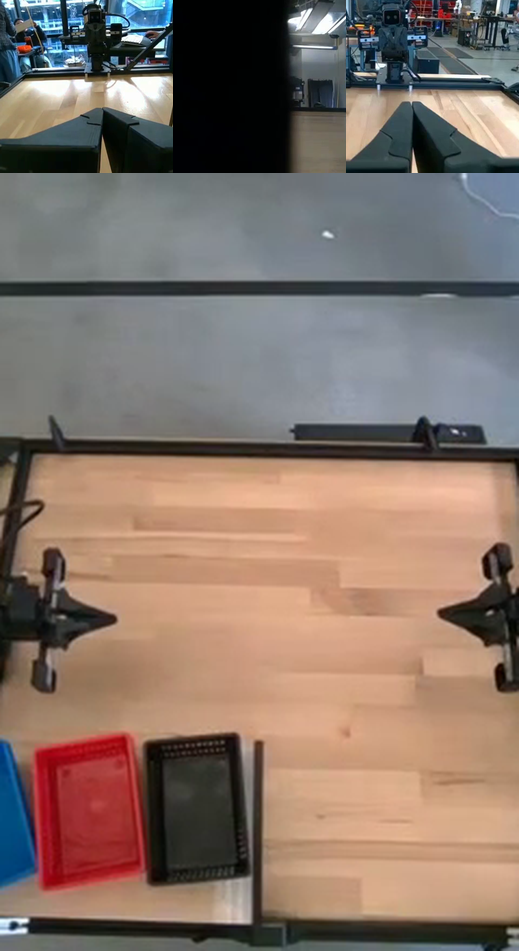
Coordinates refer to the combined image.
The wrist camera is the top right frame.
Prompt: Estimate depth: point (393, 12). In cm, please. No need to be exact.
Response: Around 66 centimetres

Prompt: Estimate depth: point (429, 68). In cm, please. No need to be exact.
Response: Around 272 centimetres

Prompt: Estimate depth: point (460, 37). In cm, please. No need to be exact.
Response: Around 488 centimetres

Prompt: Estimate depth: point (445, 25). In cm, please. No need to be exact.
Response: Around 485 centimetres

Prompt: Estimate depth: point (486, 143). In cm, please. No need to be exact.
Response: Around 48 centimetres

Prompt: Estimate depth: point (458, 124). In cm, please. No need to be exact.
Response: Around 54 centimetres

